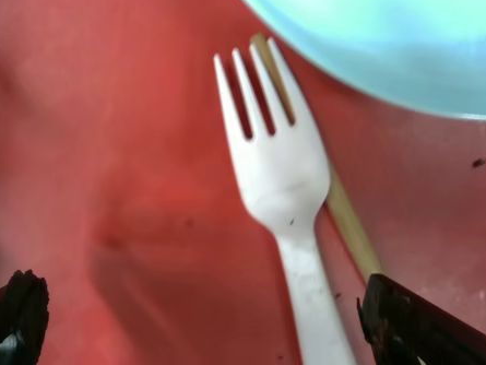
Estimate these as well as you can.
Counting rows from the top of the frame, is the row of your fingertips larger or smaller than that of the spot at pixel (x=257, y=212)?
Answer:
larger
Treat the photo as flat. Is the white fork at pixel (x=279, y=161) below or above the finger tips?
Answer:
above
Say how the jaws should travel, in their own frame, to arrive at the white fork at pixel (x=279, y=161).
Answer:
right: 2.3 centimetres, up: 2.7 centimetres, forward: 2.7 centimetres
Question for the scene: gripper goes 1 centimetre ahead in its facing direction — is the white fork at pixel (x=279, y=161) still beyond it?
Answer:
yes
